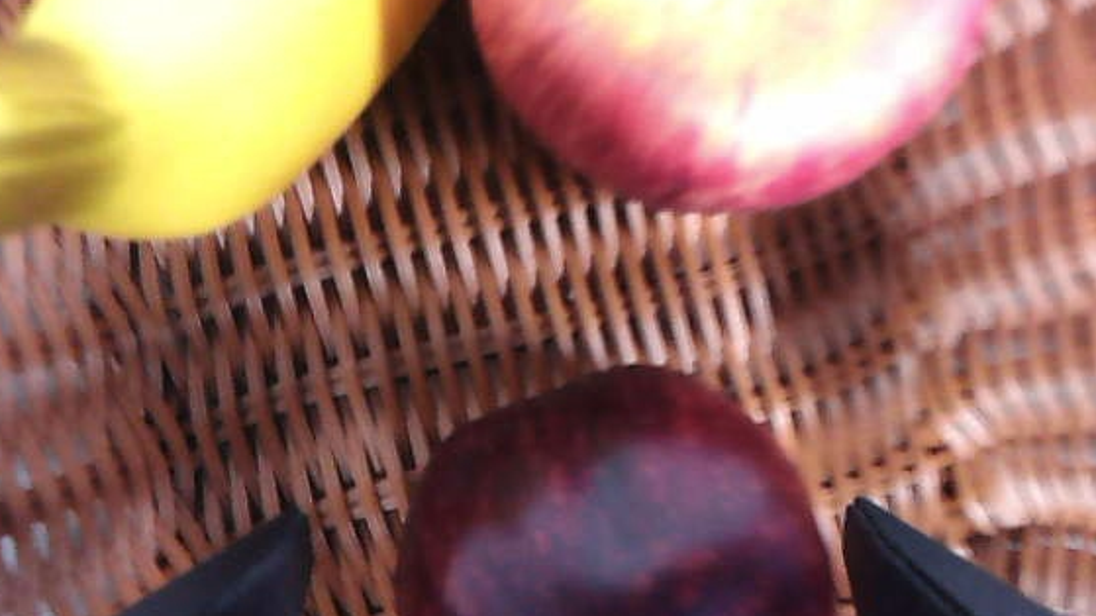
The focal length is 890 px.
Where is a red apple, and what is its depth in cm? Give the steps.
Location: (720, 24)
Opposite edges: (475, 26), (979, 26)
Size in pixels = 979 - 475 = 504 px
True size ≈ 6.0 cm
Distance = focal length * true size / size in pixels = 890 * 6.0 / 504 = 10.6 cm
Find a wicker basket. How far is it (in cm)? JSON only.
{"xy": [961, 332], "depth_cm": 15.4}
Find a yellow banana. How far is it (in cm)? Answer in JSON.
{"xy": [206, 40], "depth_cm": 9.8}
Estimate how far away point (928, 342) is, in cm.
16.0
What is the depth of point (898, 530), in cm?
10.9
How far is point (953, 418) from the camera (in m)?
0.161
